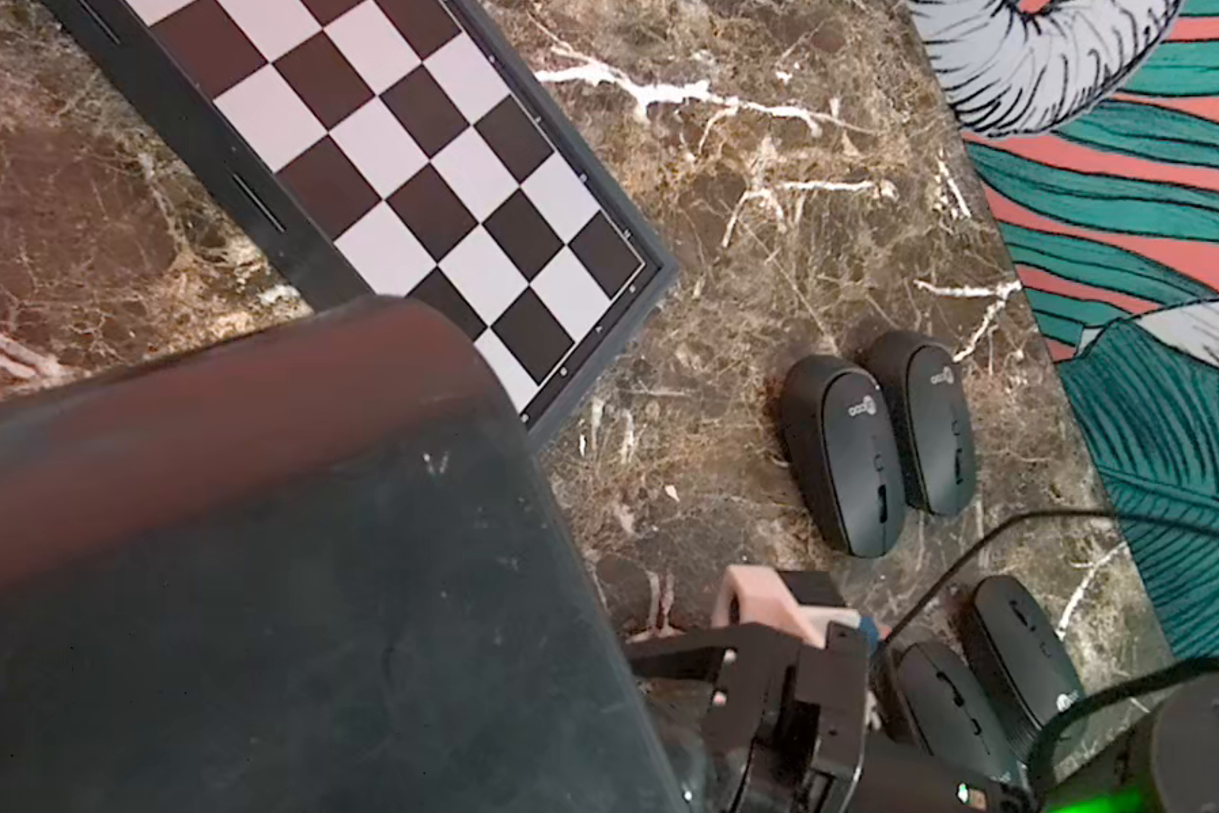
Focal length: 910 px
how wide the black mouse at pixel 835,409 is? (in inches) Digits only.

2.0

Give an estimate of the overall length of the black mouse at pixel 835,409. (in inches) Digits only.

3.8

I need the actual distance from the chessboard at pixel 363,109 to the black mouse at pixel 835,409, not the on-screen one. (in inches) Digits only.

9.5

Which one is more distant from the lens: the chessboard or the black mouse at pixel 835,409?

black mouse

